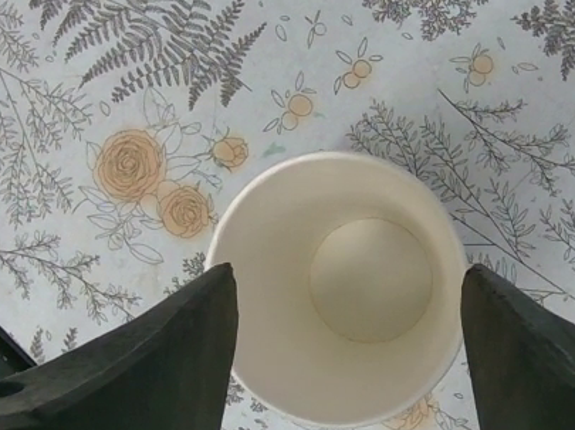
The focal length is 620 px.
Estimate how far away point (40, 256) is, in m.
0.334
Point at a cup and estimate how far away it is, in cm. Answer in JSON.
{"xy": [338, 244], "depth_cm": 25.5}
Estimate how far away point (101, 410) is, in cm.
7.2
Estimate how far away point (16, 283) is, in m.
0.335
